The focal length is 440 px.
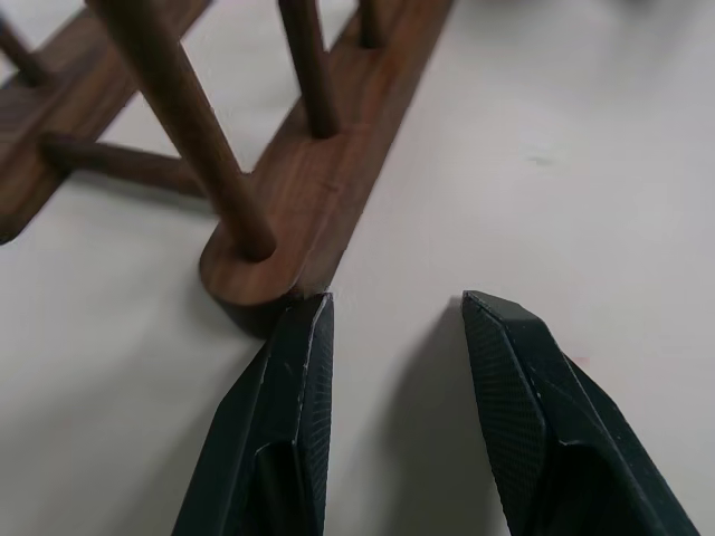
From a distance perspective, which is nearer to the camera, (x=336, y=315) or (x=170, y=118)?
(x=170, y=118)

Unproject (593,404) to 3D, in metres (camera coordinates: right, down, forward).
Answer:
(0.035, 0.020, 0.065)

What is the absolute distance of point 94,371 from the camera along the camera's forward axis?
9.9 centimetres

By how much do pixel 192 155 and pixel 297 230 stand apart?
0.118 feet

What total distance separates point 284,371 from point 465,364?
0.042m

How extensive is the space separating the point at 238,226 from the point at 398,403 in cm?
5.0

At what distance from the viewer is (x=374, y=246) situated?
0.107 metres

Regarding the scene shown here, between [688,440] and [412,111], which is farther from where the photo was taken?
[412,111]

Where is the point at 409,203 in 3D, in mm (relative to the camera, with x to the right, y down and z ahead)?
(13, -17, 112)

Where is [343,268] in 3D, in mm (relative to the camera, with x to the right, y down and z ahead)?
(-3, 0, 104)

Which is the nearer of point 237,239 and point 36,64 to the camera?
point 237,239

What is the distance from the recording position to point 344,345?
9.8 centimetres

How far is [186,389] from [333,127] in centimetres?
7.4

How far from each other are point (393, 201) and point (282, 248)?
0.102 feet

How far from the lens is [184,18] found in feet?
0.584

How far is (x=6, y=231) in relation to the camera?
0.427ft

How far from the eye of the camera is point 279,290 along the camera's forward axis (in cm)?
9.8

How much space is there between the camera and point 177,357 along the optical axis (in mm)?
98

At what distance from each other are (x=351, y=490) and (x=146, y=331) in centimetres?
5.8

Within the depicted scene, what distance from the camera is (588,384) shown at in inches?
2.72

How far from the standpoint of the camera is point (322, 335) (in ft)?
0.315

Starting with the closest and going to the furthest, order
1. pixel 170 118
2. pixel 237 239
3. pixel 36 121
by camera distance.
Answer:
pixel 170 118 → pixel 237 239 → pixel 36 121

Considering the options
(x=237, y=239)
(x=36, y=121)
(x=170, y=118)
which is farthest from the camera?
(x=36, y=121)
